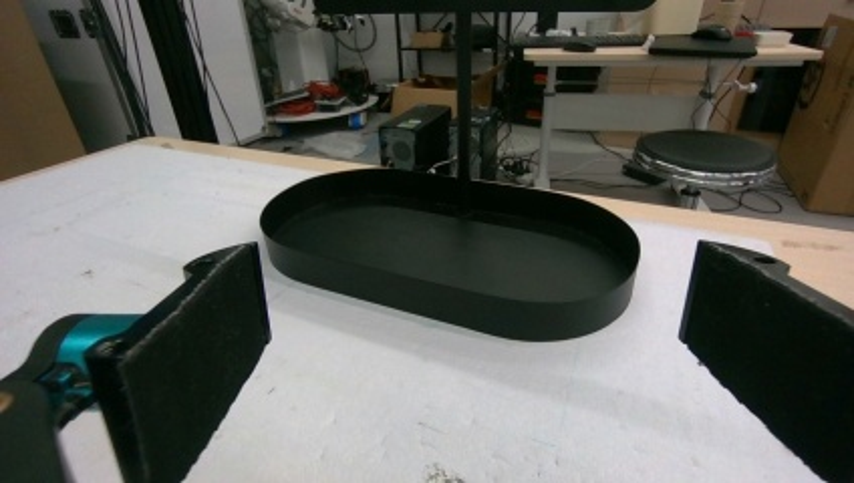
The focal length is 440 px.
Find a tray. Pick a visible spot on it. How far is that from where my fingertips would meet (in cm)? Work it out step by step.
Where the fingertips would meet: pixel (460, 275), depth ≈ 11.2 cm
Tray: pixel (454, 246), depth ≈ 35.3 cm
Forward = object depth - fingertip depth = 35.3 - 11.2 = 24.1 cm
Right of the fingertips ≈ 1.4 cm
Down from the fingertips ≈ -0.5 cm
Total distance = sqrt(forward^2 + right^2 + down^2) = sqrt(24.1^2 + 1.4^2 + (-0.5)^2) = 24.1 cm
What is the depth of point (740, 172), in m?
0.91
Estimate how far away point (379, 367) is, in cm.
24.6
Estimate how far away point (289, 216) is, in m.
0.40
